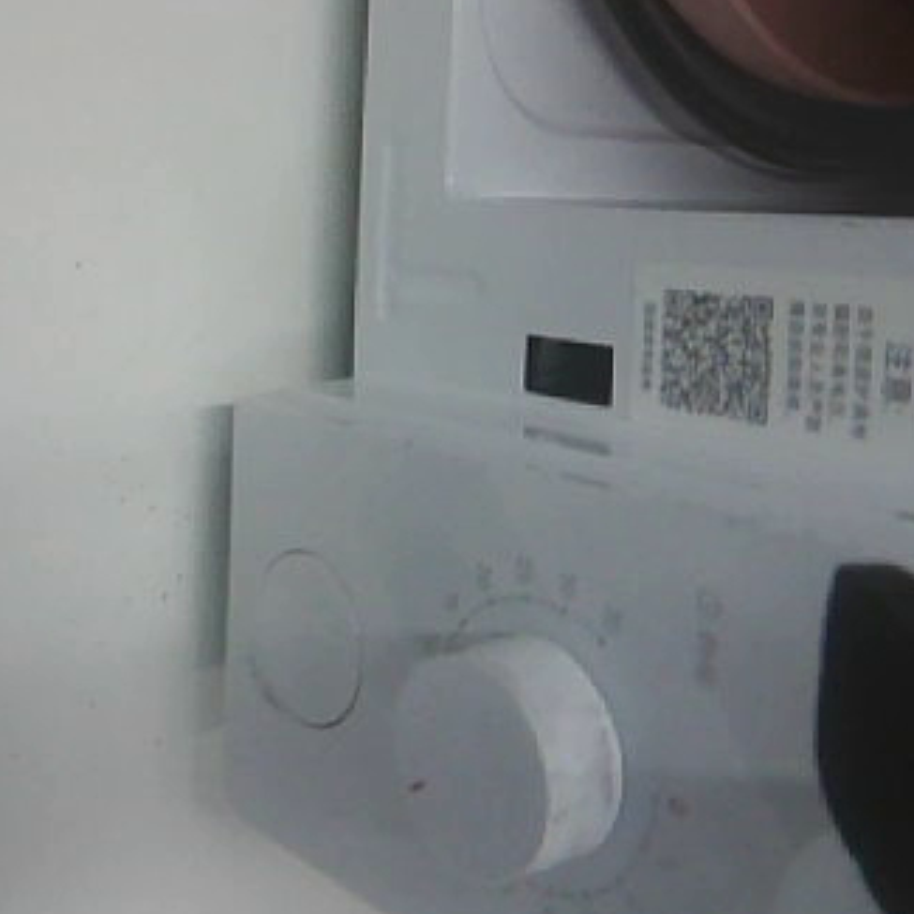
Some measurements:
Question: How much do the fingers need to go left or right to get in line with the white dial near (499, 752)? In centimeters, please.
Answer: 4.0 centimeters right

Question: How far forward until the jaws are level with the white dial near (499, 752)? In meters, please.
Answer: 0.082 meters

